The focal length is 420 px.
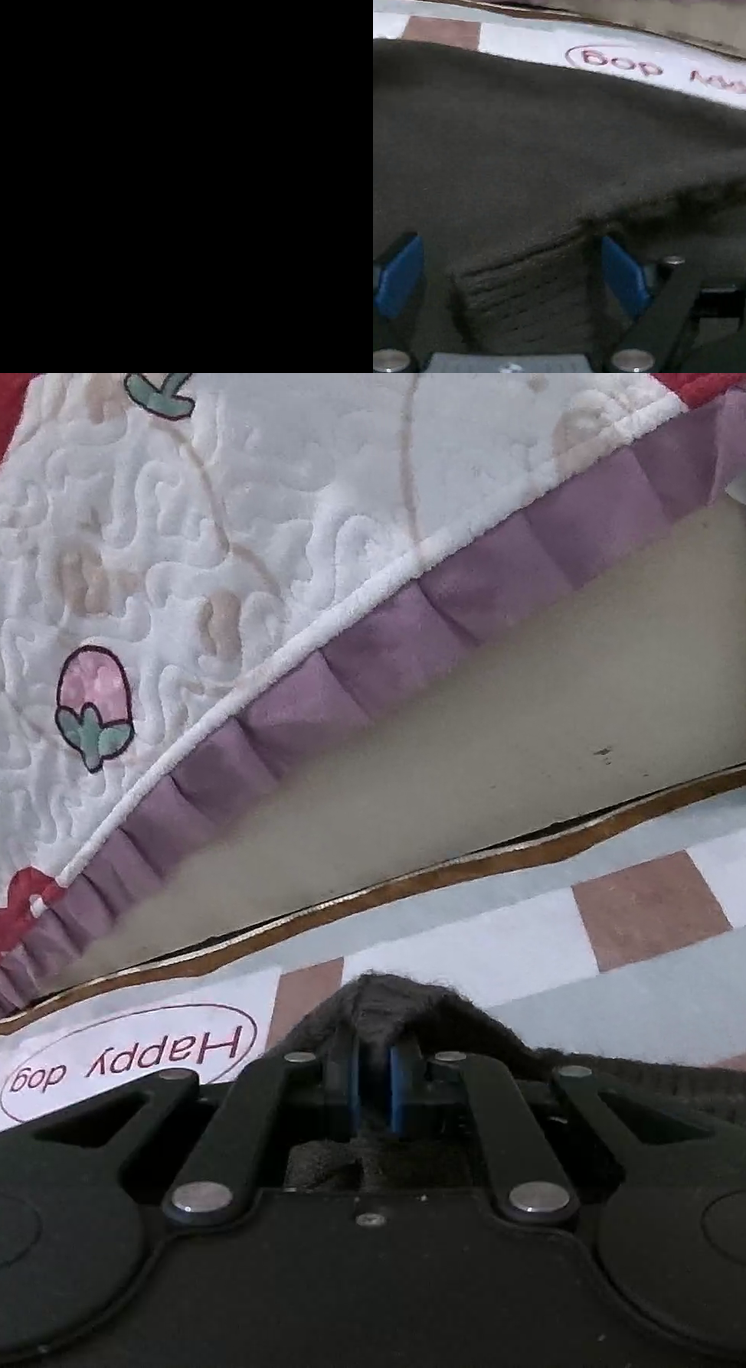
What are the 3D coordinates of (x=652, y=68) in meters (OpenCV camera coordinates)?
(0.090, -0.110, 0.374)

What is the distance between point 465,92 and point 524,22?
0.172 meters

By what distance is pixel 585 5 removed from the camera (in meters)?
0.414

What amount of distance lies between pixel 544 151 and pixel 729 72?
0.970 ft

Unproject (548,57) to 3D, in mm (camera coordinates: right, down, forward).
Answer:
(-8, -108, 339)

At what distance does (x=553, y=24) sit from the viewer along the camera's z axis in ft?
1.292

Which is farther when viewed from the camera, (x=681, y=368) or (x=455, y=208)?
(x=455, y=208)

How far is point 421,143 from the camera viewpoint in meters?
0.209

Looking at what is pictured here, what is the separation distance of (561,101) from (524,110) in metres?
0.026

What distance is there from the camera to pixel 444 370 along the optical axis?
6.2 centimetres

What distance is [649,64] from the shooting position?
378mm

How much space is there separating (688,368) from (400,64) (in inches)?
9.10

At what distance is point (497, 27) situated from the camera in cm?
36.0

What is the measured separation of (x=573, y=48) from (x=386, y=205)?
0.814 feet

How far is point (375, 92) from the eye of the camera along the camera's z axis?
0.719 ft

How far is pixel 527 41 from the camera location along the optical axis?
1.160 feet

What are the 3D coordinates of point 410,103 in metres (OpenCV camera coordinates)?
(-0.085, -0.047, 0.223)

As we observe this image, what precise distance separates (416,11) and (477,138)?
213 mm

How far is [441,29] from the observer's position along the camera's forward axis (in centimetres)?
33.7
